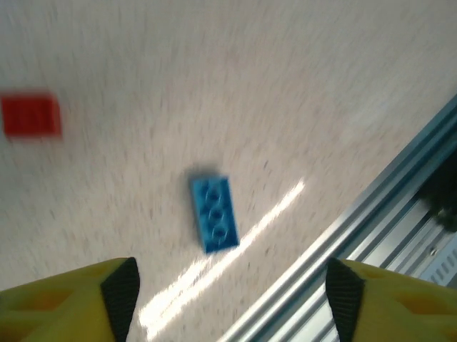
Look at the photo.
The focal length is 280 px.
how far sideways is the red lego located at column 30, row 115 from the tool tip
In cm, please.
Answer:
left 14.5 cm
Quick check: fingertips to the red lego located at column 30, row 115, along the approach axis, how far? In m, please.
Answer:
approx. 0.123 m
